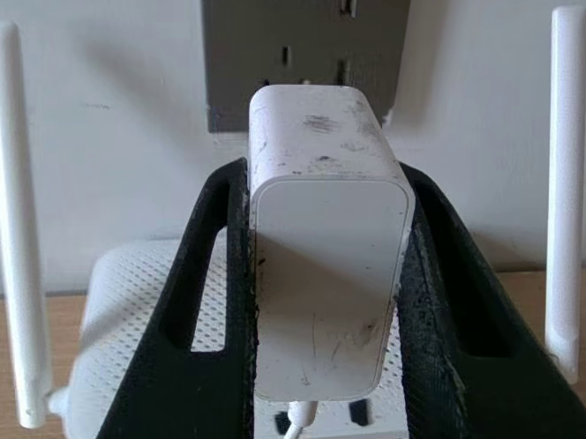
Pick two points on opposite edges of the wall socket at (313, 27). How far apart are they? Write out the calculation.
Actual span: about 8.7 cm
Edges: (202, 30), (407, 25)
Span in pixels = sqrt((407 - 202)^2 + (30 - 25)^2) = 205 px
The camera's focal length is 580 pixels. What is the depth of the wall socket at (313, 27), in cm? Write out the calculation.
Depth = focal length * actual span / span in pixels = 580 * 8.7 / 205 = 24.6 cm
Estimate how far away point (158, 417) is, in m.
0.074
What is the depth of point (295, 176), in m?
0.100
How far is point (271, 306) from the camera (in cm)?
11.4
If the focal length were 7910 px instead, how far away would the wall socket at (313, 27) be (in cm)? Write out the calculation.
Depth = focal length * actual span / span in pixels = 7910 * 8.7 / 205 = 335.7 cm
